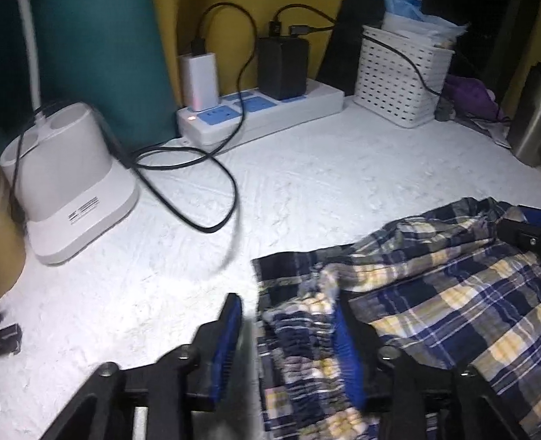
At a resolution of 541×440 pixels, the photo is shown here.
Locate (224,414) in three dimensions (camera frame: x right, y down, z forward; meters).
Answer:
(-0.023, 0.090, 0.099)

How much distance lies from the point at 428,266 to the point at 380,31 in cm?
27.1

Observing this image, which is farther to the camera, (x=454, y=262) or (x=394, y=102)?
(x=394, y=102)

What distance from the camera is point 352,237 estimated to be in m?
0.174

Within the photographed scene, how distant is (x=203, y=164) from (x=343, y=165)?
124 mm

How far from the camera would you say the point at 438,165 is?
0.795 ft

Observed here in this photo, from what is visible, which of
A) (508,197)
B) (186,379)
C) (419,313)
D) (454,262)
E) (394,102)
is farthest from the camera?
(394,102)

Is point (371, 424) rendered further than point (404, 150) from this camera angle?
No

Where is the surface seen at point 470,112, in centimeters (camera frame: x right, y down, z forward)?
(32.6, -18.4, 32.6)

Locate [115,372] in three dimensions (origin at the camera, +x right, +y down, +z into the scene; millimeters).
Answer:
(-51, 48, 65)

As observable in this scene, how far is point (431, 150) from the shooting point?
0.261 meters

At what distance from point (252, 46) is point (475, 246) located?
272mm

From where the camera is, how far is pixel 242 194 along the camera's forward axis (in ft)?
0.656

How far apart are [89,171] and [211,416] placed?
0.637 feet

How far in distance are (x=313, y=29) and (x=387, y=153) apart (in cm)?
15.7

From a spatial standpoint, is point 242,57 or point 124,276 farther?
point 242,57

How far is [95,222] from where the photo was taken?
0.163 metres

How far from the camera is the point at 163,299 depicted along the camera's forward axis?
0.139 meters

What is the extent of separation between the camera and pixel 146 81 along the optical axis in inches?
7.17

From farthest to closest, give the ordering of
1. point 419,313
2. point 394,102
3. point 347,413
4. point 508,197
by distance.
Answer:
point 394,102 > point 508,197 > point 419,313 > point 347,413

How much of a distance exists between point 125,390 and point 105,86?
204 mm

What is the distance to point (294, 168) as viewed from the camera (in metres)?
0.224

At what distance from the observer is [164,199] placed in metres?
0.193
